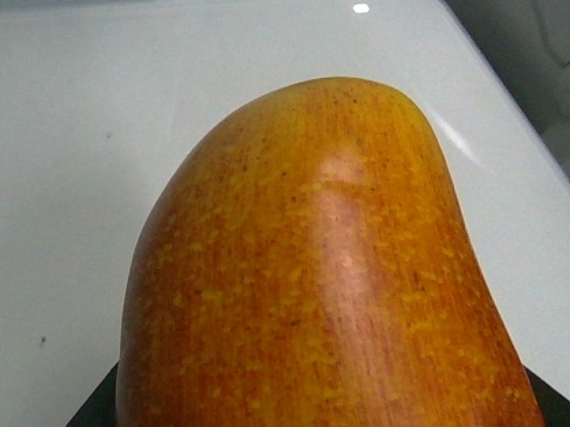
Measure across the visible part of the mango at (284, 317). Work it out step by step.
Actual span ≈ 4.8 cm
Opposite edges: (123, 317), (499, 317)
Span in pixels = 499 - 123 = 376 px
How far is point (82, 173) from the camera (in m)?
0.18
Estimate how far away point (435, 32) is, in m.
0.25
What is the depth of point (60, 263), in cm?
16.5
